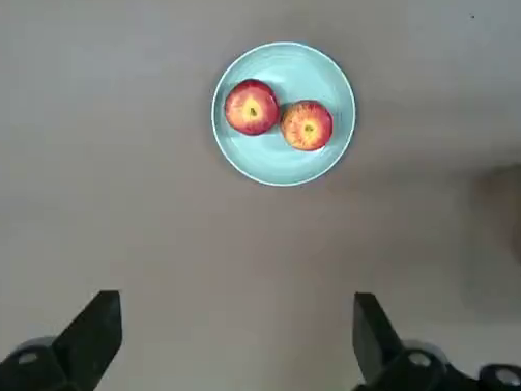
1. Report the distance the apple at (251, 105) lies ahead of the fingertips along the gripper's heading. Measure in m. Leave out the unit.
0.368
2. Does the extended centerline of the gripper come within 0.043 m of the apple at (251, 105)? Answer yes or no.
No.
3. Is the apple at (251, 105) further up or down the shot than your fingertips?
Up.
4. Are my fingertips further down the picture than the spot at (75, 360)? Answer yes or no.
No.
